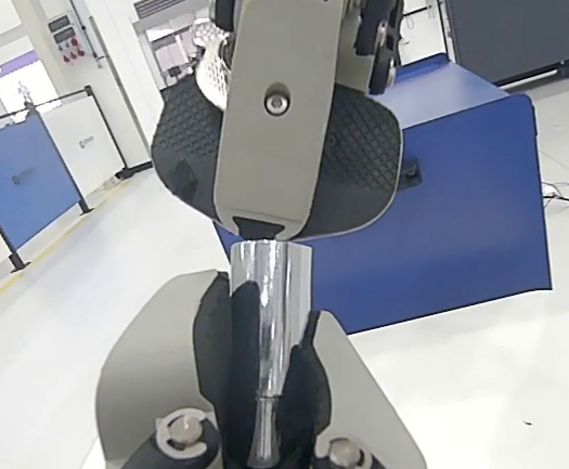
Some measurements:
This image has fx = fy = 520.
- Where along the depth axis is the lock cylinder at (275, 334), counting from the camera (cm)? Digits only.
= 11
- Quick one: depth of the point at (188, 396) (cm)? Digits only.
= 9
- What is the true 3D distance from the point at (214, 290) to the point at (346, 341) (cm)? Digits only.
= 3
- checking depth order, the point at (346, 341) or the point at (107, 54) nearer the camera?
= point at (346, 341)
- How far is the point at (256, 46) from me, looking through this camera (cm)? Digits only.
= 11
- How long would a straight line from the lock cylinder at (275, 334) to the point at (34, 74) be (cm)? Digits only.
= 692
